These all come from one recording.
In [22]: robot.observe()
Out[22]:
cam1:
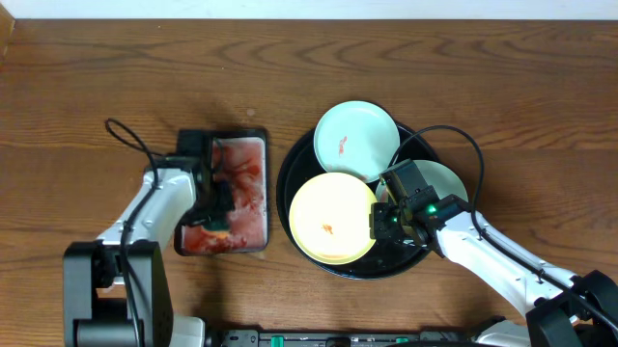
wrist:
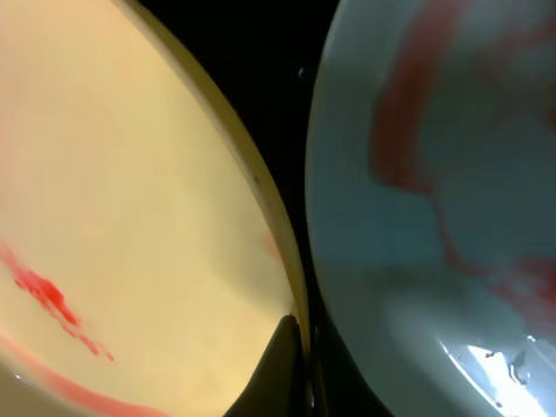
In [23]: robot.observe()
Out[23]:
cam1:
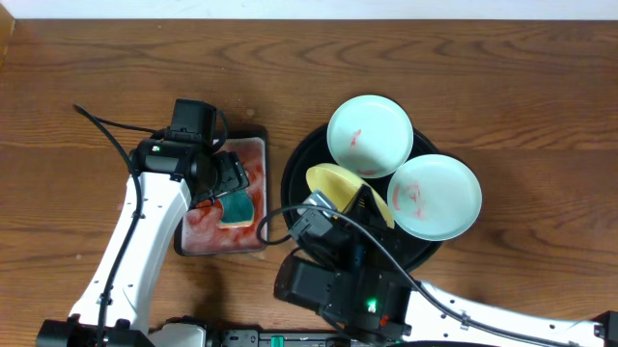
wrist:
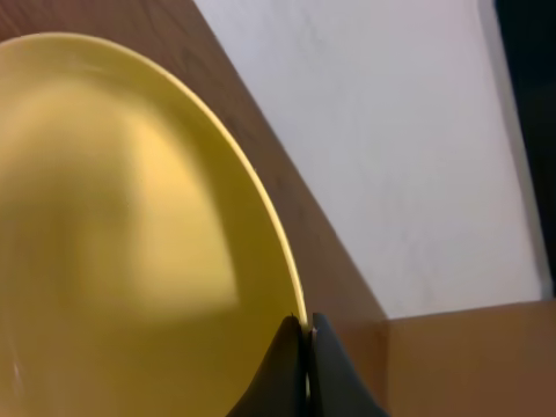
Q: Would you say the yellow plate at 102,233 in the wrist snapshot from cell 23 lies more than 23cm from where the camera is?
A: nope
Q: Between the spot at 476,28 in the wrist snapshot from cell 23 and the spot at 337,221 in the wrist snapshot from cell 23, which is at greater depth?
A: the spot at 337,221 in the wrist snapshot from cell 23
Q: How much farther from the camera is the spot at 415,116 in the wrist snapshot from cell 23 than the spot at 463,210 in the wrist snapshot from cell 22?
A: 51.2cm
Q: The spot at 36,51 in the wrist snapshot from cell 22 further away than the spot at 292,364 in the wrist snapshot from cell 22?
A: yep
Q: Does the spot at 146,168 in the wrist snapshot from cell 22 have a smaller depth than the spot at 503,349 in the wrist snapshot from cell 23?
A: yep
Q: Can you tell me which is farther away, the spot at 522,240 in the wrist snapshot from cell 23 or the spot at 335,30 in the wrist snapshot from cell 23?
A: the spot at 522,240 in the wrist snapshot from cell 23
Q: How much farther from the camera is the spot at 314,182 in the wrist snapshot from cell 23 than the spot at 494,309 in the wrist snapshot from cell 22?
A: 64.1cm
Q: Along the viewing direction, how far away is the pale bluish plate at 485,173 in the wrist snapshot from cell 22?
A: 8.6cm
